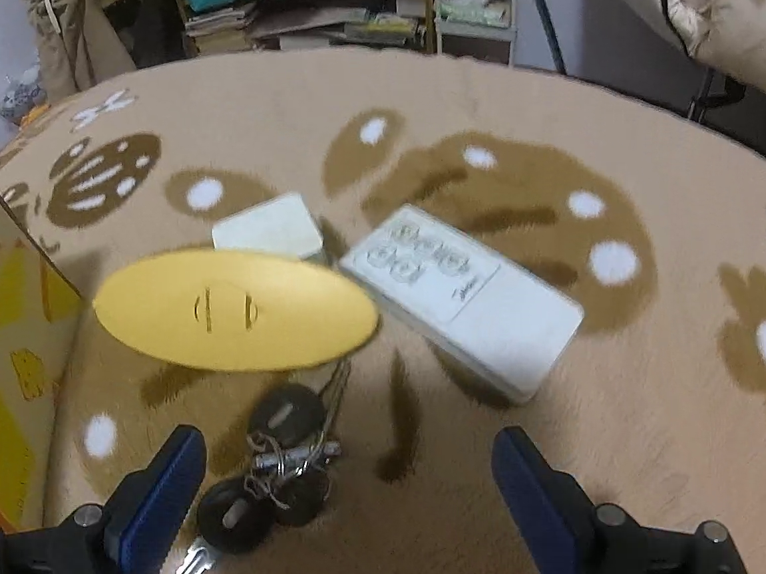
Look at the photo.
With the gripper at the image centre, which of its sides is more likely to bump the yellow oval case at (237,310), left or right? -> left
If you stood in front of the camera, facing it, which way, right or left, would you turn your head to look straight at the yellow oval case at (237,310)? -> right
